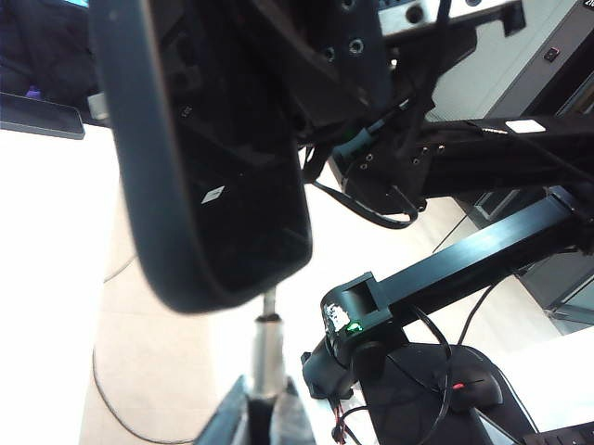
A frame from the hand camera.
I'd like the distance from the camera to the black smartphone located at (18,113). 0.591 m
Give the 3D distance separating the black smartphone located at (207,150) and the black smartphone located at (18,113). 0.650 m
